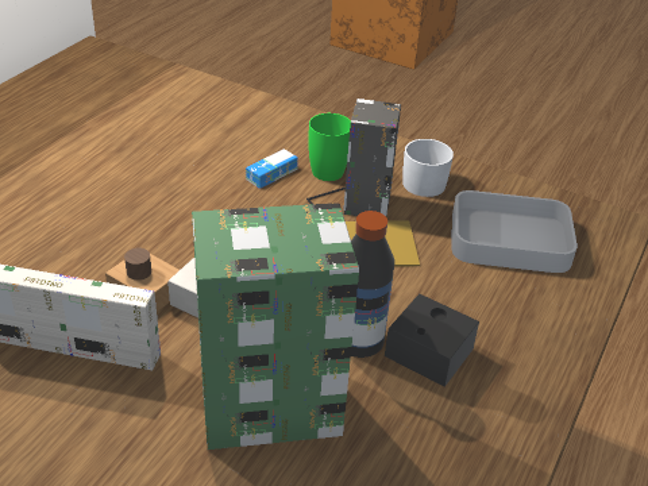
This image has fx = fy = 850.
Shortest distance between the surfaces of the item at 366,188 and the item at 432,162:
0.9 inches
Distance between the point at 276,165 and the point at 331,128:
3.6 inches
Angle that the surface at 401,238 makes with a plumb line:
90 deg
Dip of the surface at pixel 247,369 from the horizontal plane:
90 deg
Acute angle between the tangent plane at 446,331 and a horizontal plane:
0 deg
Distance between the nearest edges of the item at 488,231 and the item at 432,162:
1.4 inches
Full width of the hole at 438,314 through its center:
0.7 inches
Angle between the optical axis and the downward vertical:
51 deg
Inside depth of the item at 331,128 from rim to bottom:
2.9 inches
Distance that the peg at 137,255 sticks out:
0.9 inches
